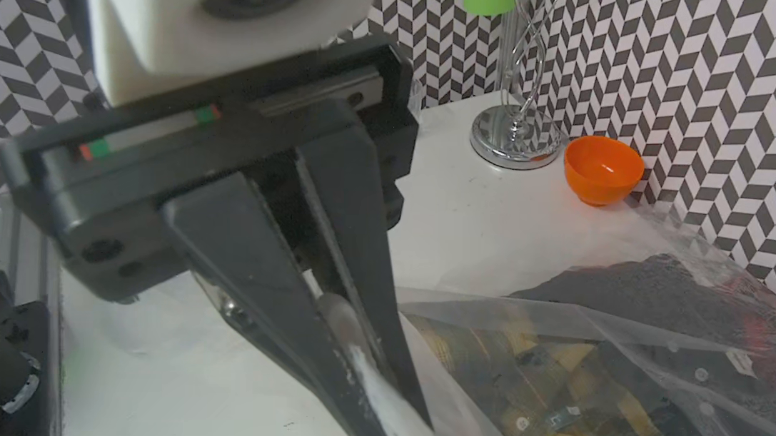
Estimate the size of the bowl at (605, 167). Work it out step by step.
Actual size ≈ 9.6 cm
Edges: (604, 136), (604, 205)
Size in pixels = 205 - 136 = 69 px
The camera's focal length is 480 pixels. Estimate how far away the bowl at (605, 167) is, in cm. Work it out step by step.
Distance = focal length * actual size / size in pixels = 480 * 9.6 / 69 = 66.8 cm
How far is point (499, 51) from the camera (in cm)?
81.0
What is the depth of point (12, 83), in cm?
55.2
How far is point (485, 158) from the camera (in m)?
0.747
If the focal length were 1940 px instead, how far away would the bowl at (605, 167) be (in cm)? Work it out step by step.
Distance = focal length * actual size / size in pixels = 1940 * 9.6 / 69 = 269.9 cm
